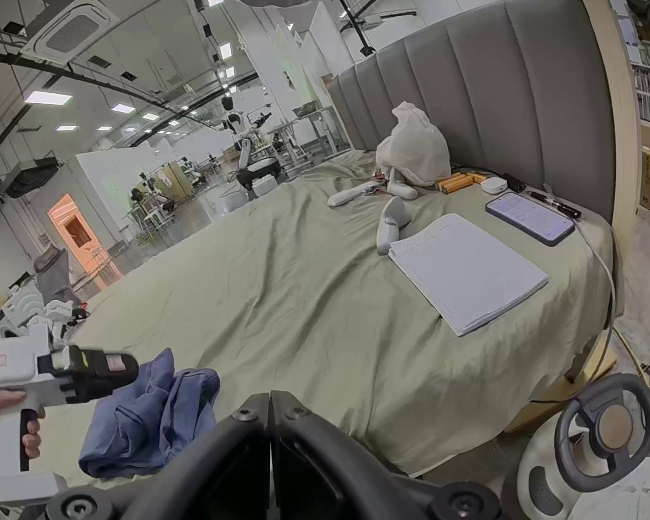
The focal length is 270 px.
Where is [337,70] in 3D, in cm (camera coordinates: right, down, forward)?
(24.4, -220.9, 272.9)

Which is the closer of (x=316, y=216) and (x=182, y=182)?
(x=316, y=216)

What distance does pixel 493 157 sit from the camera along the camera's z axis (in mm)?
510

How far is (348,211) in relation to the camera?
0.667m

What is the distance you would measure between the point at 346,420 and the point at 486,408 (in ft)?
0.482

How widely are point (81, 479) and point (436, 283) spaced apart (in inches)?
24.52

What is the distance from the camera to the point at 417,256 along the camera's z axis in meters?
0.414

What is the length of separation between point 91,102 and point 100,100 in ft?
0.838

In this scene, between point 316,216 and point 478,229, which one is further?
point 316,216

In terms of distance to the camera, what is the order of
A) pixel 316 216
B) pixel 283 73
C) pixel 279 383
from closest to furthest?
pixel 279 383 → pixel 316 216 → pixel 283 73

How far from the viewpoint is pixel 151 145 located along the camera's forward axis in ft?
19.905

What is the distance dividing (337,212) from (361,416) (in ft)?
1.692

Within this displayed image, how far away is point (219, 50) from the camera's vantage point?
536.5 centimetres

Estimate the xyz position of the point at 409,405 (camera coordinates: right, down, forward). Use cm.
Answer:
(8.7, 13.7, 23.5)

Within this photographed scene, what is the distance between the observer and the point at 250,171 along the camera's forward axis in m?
3.954

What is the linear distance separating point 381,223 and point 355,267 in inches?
4.24

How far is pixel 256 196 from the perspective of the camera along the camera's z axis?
378.6 centimetres

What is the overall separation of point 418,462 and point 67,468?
557 mm

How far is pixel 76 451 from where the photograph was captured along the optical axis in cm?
25.6

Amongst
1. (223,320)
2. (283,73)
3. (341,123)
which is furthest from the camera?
(283,73)

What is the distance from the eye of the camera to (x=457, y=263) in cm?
36.6

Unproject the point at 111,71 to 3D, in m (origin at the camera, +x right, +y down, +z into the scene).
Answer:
(-5.434, -5.388, 4.660)

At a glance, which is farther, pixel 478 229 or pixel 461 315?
pixel 478 229
